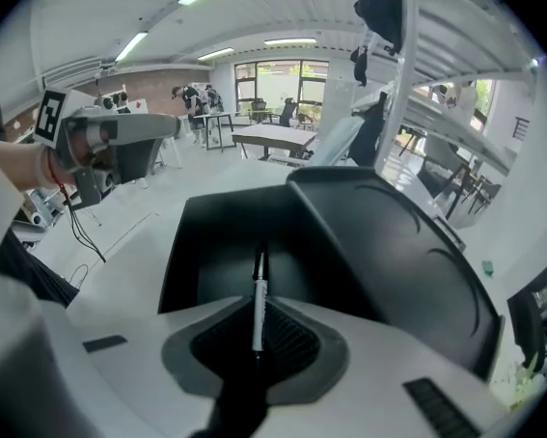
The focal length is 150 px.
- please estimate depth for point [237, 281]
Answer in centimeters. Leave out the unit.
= 14.0
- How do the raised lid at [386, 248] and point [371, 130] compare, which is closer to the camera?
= raised lid at [386, 248]
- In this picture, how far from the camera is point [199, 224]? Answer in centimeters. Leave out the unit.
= 15.2
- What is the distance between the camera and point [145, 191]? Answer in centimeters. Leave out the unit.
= 163.4
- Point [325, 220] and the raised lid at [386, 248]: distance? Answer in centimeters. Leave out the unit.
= 5.3
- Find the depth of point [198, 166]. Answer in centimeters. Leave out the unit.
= 218.7
